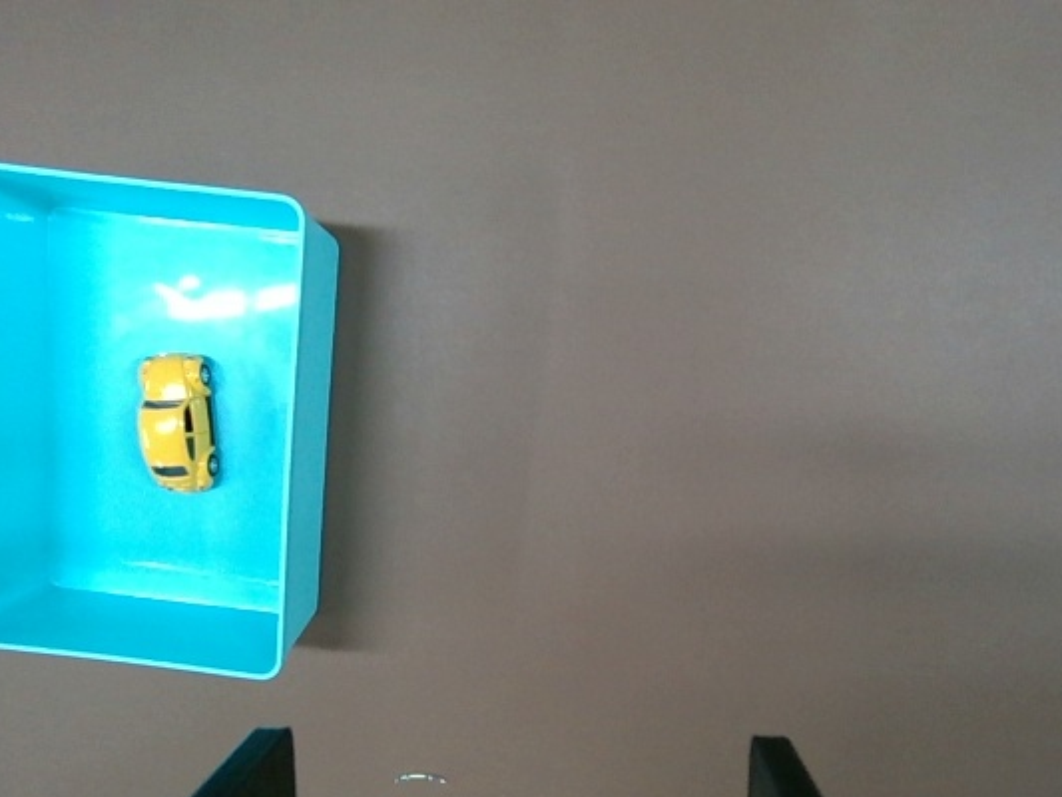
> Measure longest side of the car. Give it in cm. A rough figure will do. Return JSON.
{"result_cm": 10}
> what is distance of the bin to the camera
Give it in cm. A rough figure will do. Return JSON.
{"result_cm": 56}
